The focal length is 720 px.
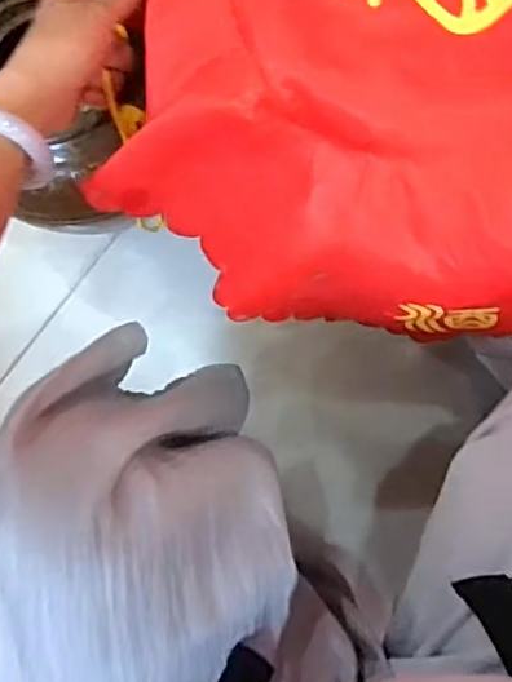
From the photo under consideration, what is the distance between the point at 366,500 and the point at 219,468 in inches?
13.45

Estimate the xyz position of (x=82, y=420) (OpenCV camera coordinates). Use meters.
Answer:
(-0.091, 0.039, 0.414)

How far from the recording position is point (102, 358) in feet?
1.47

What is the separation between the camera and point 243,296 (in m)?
0.42

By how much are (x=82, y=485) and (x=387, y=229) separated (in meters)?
0.20

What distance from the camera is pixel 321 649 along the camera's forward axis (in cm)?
49.1

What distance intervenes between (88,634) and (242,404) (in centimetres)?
19.5

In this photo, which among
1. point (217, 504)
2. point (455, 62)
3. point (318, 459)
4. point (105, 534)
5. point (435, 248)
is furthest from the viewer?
point (318, 459)

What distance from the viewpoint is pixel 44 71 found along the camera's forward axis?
0.38m

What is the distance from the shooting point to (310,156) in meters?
0.35

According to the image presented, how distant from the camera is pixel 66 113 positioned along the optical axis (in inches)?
15.89

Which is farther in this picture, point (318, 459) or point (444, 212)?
point (318, 459)

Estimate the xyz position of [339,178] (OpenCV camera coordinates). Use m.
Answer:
(0.042, -0.082, 0.353)

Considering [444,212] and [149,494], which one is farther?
[149,494]

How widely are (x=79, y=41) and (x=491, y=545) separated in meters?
0.36

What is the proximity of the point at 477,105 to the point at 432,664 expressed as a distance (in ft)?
1.06

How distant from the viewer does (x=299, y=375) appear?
2.448ft

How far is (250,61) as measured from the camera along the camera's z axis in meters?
0.34

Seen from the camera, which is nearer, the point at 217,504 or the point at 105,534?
the point at 105,534

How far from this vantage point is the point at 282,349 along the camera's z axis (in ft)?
2.43

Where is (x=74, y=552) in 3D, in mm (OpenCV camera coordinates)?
(-86, 98, 388)

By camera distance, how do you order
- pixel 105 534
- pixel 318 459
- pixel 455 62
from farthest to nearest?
pixel 318 459 → pixel 105 534 → pixel 455 62

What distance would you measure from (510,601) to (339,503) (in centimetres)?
37.1
